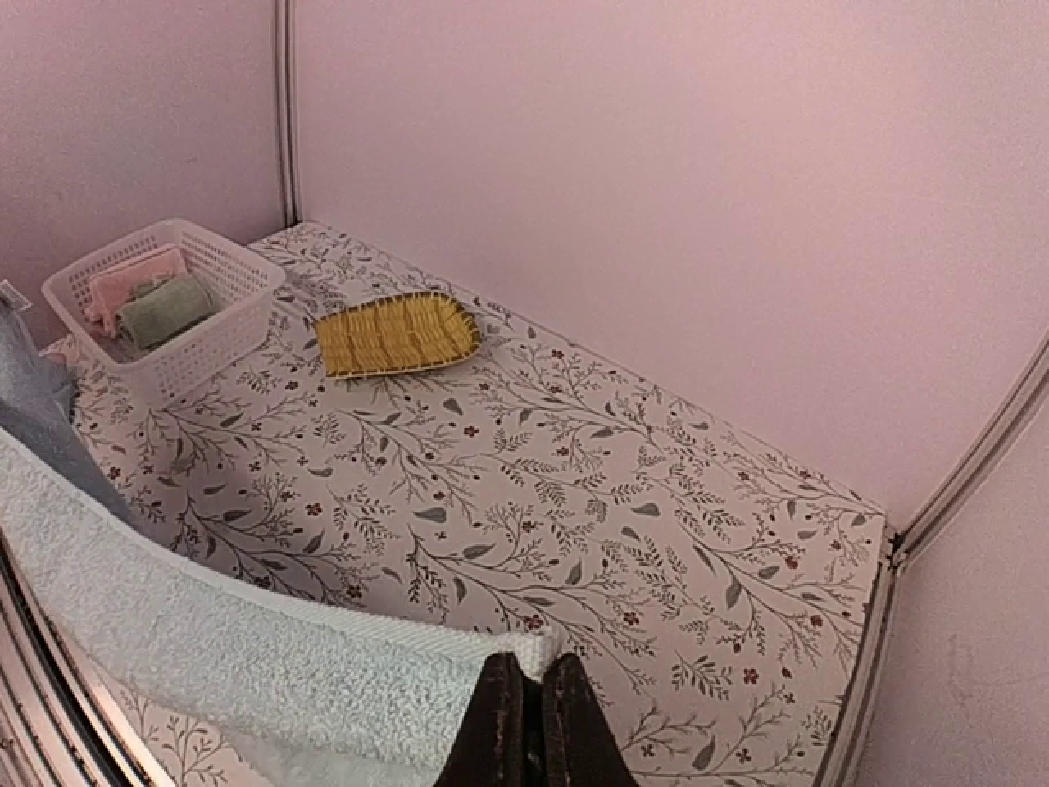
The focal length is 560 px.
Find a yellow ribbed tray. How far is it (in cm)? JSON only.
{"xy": [413, 332], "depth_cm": 75.5}
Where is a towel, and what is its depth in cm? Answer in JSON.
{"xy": [110, 287], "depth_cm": 65.4}
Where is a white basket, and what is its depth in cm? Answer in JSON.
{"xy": [208, 263], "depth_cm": 73.3}
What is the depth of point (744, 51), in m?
0.468
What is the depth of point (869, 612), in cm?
50.7
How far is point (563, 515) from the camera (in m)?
0.561
